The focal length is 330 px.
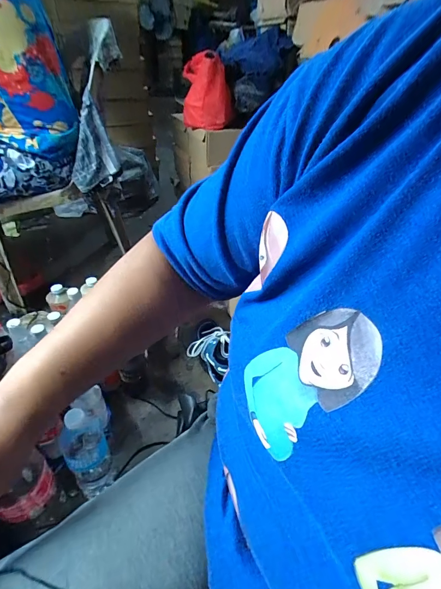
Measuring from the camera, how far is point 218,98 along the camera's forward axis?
972mm

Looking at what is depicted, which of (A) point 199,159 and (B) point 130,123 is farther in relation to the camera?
(B) point 130,123

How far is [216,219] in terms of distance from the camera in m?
0.253

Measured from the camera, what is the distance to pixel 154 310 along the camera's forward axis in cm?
30.2

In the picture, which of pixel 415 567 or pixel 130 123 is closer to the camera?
pixel 415 567

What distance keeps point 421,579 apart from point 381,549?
0.015 meters

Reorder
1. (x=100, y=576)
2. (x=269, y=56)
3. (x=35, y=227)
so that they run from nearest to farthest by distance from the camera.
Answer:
(x=100, y=576)
(x=269, y=56)
(x=35, y=227)

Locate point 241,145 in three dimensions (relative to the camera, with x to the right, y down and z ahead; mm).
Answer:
(15, -108, 240)

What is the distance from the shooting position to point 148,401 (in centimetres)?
85.6

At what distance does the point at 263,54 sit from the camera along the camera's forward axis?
102.3 centimetres

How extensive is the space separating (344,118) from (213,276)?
15.4cm

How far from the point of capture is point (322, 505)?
153 millimetres

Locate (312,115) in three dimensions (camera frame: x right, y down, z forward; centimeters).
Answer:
(5.1, -9.8, 18.2)

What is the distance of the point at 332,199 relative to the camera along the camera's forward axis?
0.176 metres

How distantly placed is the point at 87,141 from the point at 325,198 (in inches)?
34.96

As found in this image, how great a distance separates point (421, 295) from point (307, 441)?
8.4cm

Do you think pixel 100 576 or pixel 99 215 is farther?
pixel 99 215

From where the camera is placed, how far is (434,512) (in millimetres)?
124

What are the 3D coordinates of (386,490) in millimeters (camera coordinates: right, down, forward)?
(67, 80, 135)

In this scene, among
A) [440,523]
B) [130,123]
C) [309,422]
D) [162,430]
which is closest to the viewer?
[440,523]

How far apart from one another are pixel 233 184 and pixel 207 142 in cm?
85.3

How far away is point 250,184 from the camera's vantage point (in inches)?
8.80

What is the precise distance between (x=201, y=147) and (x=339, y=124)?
0.940 m
